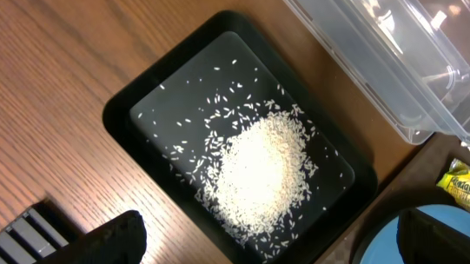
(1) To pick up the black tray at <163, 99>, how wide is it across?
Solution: 19.9 cm
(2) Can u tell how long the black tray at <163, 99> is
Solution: 29.0 cm
